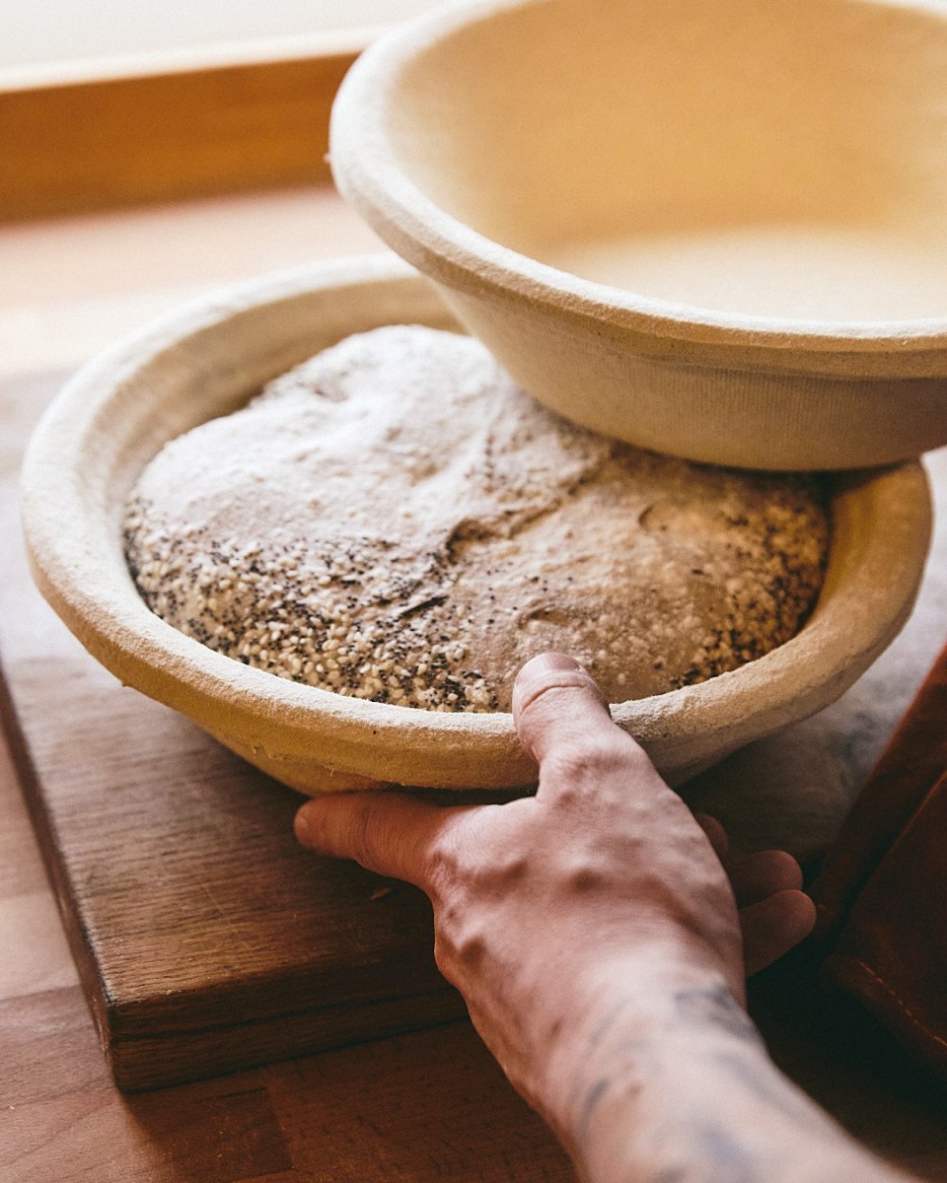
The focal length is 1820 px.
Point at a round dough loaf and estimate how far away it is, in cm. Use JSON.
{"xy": [462, 538], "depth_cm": 50.3}
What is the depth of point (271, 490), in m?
0.510
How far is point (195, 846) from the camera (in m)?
0.509
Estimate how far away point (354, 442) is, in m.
0.528
